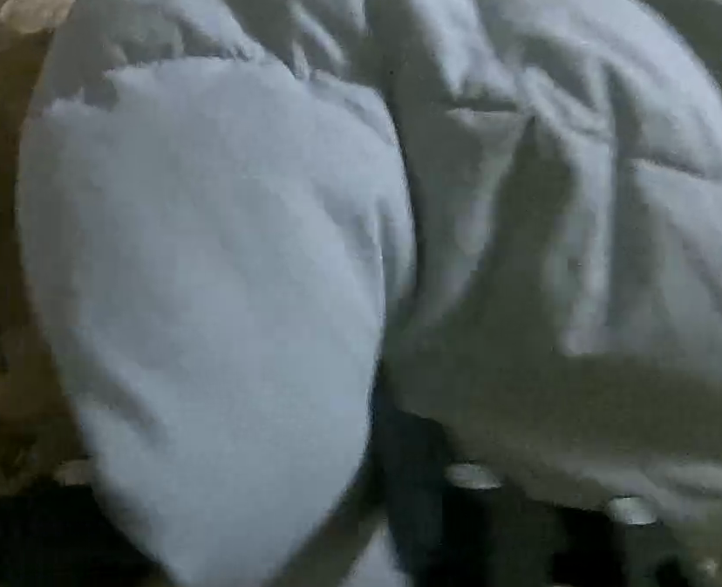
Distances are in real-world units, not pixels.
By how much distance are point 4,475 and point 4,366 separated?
3.7 cm

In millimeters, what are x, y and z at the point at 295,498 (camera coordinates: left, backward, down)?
(9, -72, 29)

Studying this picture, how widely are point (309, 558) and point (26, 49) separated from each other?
22.8 cm

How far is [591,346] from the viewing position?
8.9cm

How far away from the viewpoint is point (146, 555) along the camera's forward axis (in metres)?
0.060

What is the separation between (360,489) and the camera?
78 mm

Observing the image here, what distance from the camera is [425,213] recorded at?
94 millimetres

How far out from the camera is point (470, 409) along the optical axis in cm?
9.4

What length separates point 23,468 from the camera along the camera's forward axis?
0.142 meters

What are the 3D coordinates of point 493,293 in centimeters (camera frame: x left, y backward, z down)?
(-2.3, -9.3, 0.0)

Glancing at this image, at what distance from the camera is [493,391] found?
0.094 meters

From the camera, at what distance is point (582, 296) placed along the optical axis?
0.090 meters

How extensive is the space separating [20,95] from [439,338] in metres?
0.194

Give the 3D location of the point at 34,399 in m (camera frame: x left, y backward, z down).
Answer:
(0.105, -0.151, 0.037)

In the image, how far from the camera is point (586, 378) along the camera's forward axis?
3.53 inches

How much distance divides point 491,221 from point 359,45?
4.1cm
